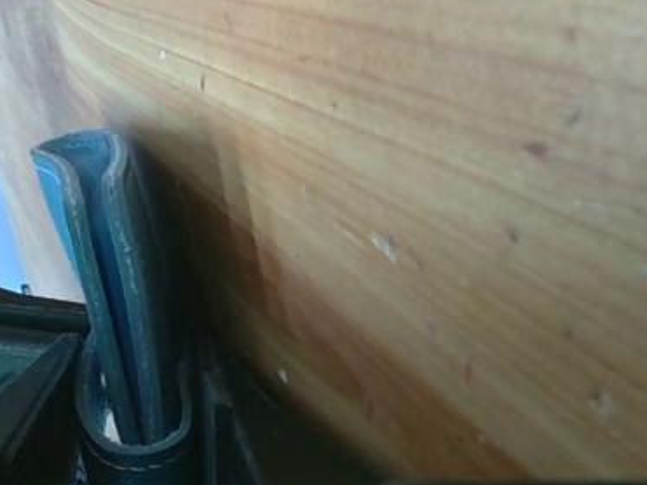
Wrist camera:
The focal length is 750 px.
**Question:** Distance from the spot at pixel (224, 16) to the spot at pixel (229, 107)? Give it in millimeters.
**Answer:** 13 millimeters.

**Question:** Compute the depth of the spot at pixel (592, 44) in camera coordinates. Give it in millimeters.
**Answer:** 51 millimeters.

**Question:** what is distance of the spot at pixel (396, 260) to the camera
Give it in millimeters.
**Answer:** 79 millimeters.

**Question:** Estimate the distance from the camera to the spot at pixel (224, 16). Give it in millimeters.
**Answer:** 98 millimeters.

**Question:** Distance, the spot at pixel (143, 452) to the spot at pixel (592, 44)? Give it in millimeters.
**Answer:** 92 millimeters.

